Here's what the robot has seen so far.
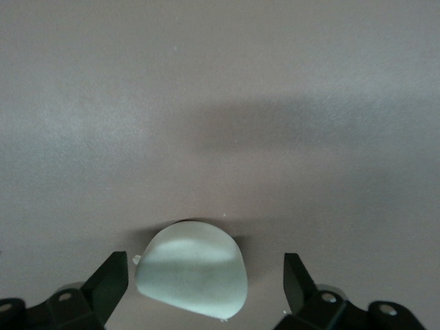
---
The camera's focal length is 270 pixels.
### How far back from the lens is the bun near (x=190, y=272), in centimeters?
The bun near (x=190, y=272) is at a depth of 14.9 centimetres.

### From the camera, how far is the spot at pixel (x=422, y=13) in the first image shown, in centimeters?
Along the camera's viewing axis, the spot at pixel (x=422, y=13) in the first image shown is 16.1 centimetres out.

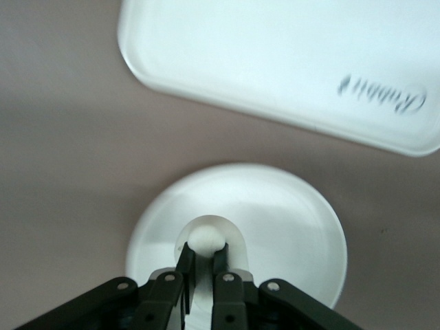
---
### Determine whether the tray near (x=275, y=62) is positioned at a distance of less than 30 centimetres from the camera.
yes

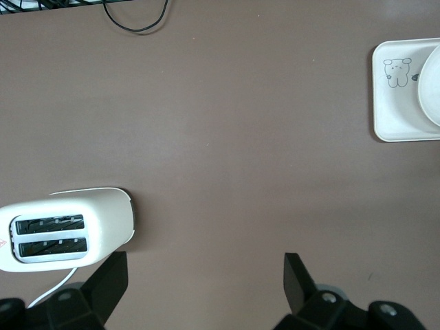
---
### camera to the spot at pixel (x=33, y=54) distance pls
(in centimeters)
Relative to the camera, the spot at pixel (x=33, y=54) sits at a depth of 63.2 centimetres.

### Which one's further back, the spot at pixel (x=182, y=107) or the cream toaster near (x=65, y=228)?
Given the spot at pixel (x=182, y=107) and the cream toaster near (x=65, y=228), the farther one from the lens is the spot at pixel (x=182, y=107).

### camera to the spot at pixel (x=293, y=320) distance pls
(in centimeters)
The range from the camera to the spot at pixel (x=293, y=320) is 8.5 centimetres.

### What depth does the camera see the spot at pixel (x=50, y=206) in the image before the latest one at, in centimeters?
The spot at pixel (x=50, y=206) in the image before the latest one has a depth from the camera of 23.9 centimetres.

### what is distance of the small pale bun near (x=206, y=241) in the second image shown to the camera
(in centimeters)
The camera sees the small pale bun near (x=206, y=241) in the second image shown at a depth of 14.5 centimetres.

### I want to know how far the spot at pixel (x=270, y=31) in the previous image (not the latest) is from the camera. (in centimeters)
Along the camera's viewing axis, the spot at pixel (x=270, y=31) in the previous image (not the latest) is 21.9 centimetres out.

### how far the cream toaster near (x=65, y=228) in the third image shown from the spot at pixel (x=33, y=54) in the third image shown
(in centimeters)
The direct distance between the cream toaster near (x=65, y=228) in the third image shown and the spot at pixel (x=33, y=54) in the third image shown works out to 43.4 centimetres.

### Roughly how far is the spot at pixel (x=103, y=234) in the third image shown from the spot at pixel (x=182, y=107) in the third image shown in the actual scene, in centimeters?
Taking depth into account, the spot at pixel (x=103, y=234) in the third image shown and the spot at pixel (x=182, y=107) in the third image shown are 32.1 centimetres apart.

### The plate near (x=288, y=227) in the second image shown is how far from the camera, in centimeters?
The distance between the lens and the plate near (x=288, y=227) in the second image shown is 24.7 centimetres.

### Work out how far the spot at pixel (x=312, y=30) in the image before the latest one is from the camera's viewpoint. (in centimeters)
Measured from the camera, the spot at pixel (x=312, y=30) in the image before the latest one is 22.1 centimetres away.

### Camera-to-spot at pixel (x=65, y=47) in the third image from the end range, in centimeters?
The distance between the camera and the spot at pixel (x=65, y=47) in the third image from the end comes out to 15.4 centimetres.

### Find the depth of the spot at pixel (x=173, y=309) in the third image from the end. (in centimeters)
The image puts the spot at pixel (x=173, y=309) in the third image from the end at a depth of 18.3 centimetres.

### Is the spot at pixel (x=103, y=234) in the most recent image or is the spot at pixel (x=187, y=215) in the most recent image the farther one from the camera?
Of the pair the spot at pixel (x=103, y=234) in the most recent image and the spot at pixel (x=187, y=215) in the most recent image, the one farther out is the spot at pixel (x=187, y=215) in the most recent image.

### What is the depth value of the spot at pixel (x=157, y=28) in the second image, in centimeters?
The estimated depth of the spot at pixel (x=157, y=28) in the second image from the camera is 21.1 centimetres.

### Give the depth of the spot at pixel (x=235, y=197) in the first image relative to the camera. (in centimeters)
The image puts the spot at pixel (x=235, y=197) in the first image at a depth of 17.3 centimetres.

